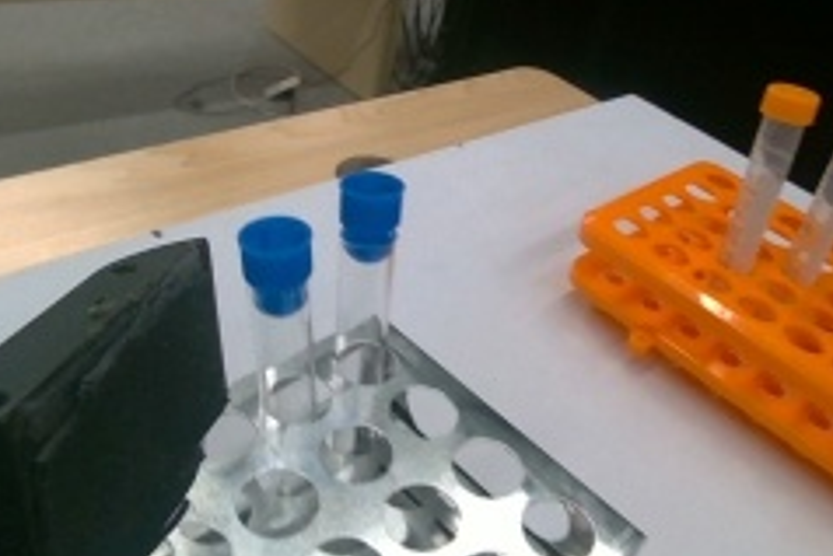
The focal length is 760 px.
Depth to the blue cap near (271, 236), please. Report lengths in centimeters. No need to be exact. 17 cm
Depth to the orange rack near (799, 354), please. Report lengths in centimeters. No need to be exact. 30 cm
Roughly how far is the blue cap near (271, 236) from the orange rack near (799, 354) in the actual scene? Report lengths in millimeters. 222 mm
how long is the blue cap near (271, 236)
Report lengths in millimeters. 23 mm
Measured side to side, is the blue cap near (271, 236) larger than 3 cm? no
